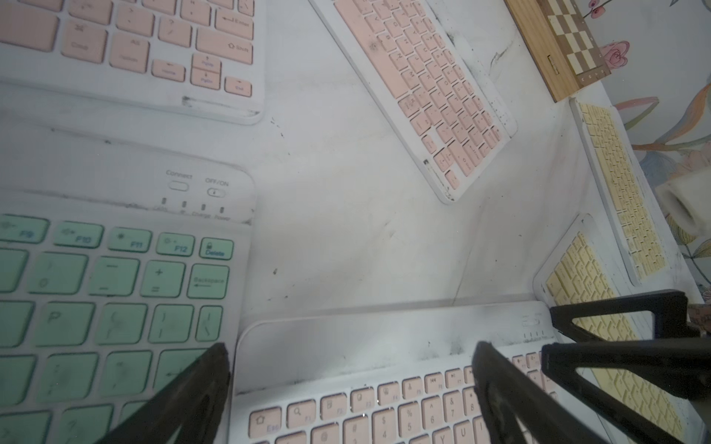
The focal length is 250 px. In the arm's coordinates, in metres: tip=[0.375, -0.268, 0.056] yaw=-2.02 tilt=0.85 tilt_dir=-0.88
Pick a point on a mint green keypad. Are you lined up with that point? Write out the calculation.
Mint green keypad: at (63, 318)
Spot straight below the gripper: (318, 339)
Gap right in the image ≈ -0.101 m
Gap up in the image ≈ 0.014 m
Image right, in the arm's axes = (cos(yaw), sin(yaw)) = (cos(-2.02), sin(-2.02)) = (-0.434, -0.901)
Image up, in the arm's axes = (-sin(yaw), cos(yaw)) = (0.901, -0.434)
Move = gap right × image right + gap up × image up = -0.101 × (-0.434, -0.901) + 0.014 × (0.901, -0.434) = (0.056, 0.085) m
Target = tip + move = (0.375, -0.268) + (0.056, 0.085) = (0.431, -0.183) m
Length of the move = √(0.056² + 0.085²) = 0.102 m
Lined up (within 0.02 m)? 0.102 ≥ 0.02, so no
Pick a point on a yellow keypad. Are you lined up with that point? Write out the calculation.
Yellow keypad: at (576, 282)
Spot straight below the gripper: (318, 339)
Gap right in the image ≈ 0.270 m
Gap up in the image ≈ 0.031 m
Image right, in the arm's axes = (cos(yaw), sin(yaw)) = (cos(-2.02), sin(-2.02)) = (-0.434, -0.901)
Image up, in the arm's axes = (-sin(yaw), cos(yaw)) = (0.901, -0.434)
Move = gap right × image right + gap up × image up = 0.270 × (-0.434, -0.901) + 0.031 × (0.901, -0.434) = (-0.089, -0.257) m
Target = tip + move = (0.375, -0.268) + (-0.089, -0.257) = (0.286, -0.525) m
Length of the move = √((-0.089)² + (-0.257)²) = 0.272 m
Lined up (within 0.02 m)? 0.272 ≥ 0.02, so no
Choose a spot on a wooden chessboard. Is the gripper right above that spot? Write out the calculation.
Wooden chessboard: at (551, 25)
Spot straight below the gripper: (318, 339)
Gap right in the image ≈ 0.273 m
Gap up in the image ≈ 0.316 m
Image right, in the arm's axes = (cos(yaw), sin(yaw)) = (cos(-2.02), sin(-2.02)) = (-0.434, -0.901)
Image up, in the arm's axes = (-sin(yaw), cos(yaw)) = (0.901, -0.434)
Move = gap right × image right + gap up × image up = 0.273 × (-0.434, -0.901) + 0.316 × (0.901, -0.434) = (0.166, -0.383) m
Target = tip + move = (0.375, -0.268) + (0.166, -0.383) = (0.541, -0.651) m
Length of the move = √(0.166² + (-0.383)²) = 0.417 m
Lined up (within 0.02 m)? 0.417 ≥ 0.02, so no
